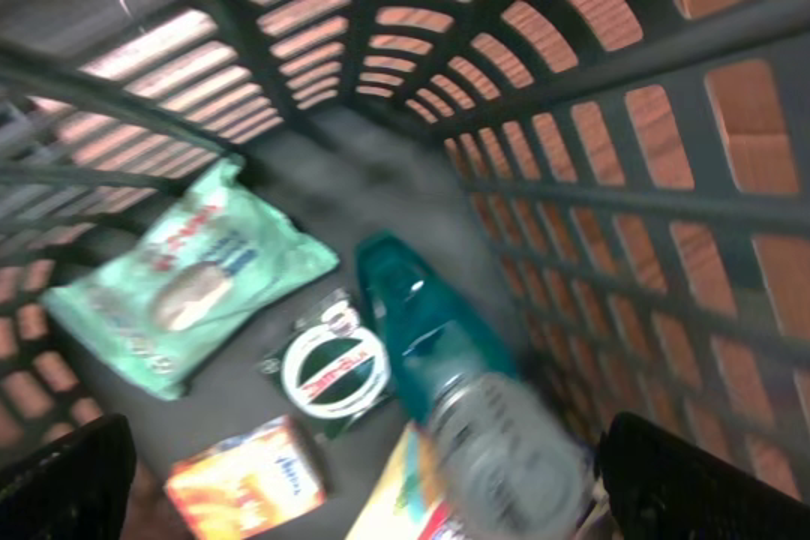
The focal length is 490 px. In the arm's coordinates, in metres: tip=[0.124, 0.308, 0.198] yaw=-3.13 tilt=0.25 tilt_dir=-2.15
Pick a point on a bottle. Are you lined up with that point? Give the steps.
Bottle: at (515, 471)
Going straight down, the gripper lands at: (318, 254)
Error right in the picture ≈ 0.037 m
Error up in the picture ≈ -0.015 m
Picture right, in the arm's axes = (cos(yaw), sin(yaw)) = (cos(-3.13), sin(-3.13)) = (-1.000, -0.012)
Picture up, in the arm's axes = (-sin(yaw), cos(yaw)) = (0.012, -1.000)
Move = error right × picture right + error up × picture up = 0.037 × (-1.000, -0.012) + (-0.015) × (0.012, -1.000) = (-0.037, 0.015) m
Target = tip + move = (0.124, 0.308) + (-0.037, 0.015) = (0.087, 0.323) m
Distance to move = √((-0.037)² + 0.015²) = 0.040 m
Lined up (within 0.02 m)? 0.040 ≥ 0.02, so no
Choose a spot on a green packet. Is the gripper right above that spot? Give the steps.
Green packet: at (221, 257)
Going straight down, the gripper lands at: (318, 254)
Error right in the picture ≈ -0.049 m
Error up in the picture ≈ 0.003 m
Picture right, in the arm's axes = (cos(yaw), sin(yaw)) = (cos(-3.13), sin(-3.13)) = (-1.000, -0.012)
Picture up, in the arm's axes = (-sin(yaw), cos(yaw)) = (0.012, -1.000)
Move = error right × picture right + error up × picture up = -0.049 × (-1.000, -0.012) + 0.003 × (0.012, -1.000) = (0.049, -0.002) m
Target = tip + move = (0.124, 0.308) + (0.049, -0.002) = (0.173, 0.306) m
Distance to move = √(0.049² + (-0.002)²) = 0.049 m
Lined up (within 0.02 m)? 0.049 ≥ 0.02, so no
